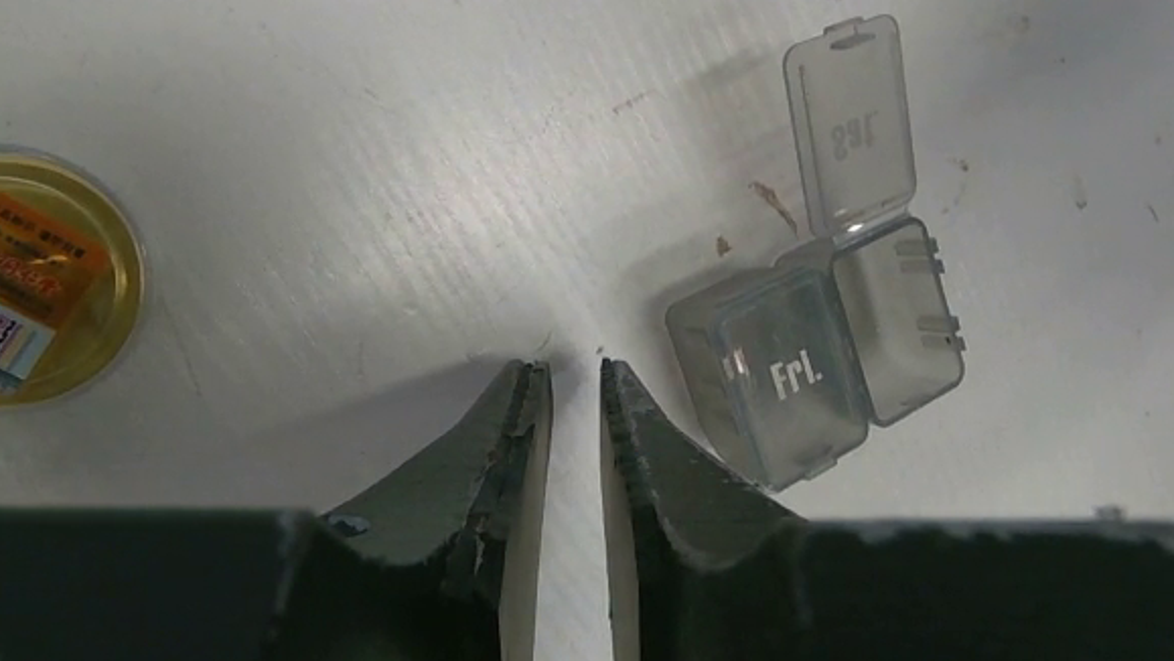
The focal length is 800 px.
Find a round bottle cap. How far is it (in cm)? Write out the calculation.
Position in the image: (31, 254)
Endpoints: (32, 153), (32, 402)
Span in pixels = 402 - 153 = 249 px
Physical span ≈ 3.7 cm
Distance from the camera = focal length · physical span / span in pixels = 800 · 3.7 / 249 = 11.9 cm
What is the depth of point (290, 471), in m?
0.14
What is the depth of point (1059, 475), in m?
0.21
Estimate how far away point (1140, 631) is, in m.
0.03
